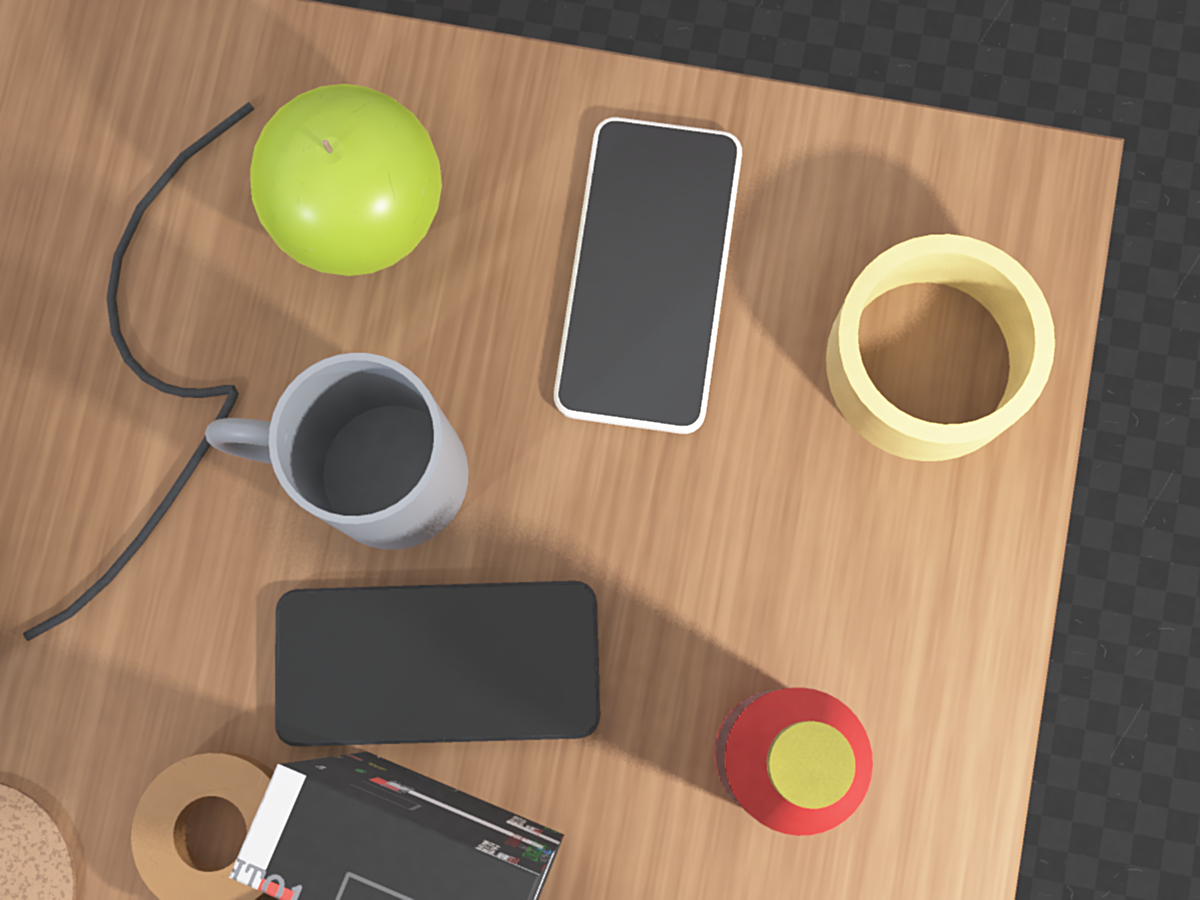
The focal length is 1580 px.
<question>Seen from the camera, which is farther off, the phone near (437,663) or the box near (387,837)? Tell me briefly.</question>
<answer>The phone is further away.</answer>
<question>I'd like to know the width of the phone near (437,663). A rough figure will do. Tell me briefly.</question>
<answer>69 mm, roughly.</answer>
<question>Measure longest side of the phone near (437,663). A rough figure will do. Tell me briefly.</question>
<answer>Best guess, 143 mm.</answer>
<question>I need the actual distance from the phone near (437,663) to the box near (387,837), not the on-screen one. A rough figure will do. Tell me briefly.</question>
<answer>I get 181 mm.</answer>
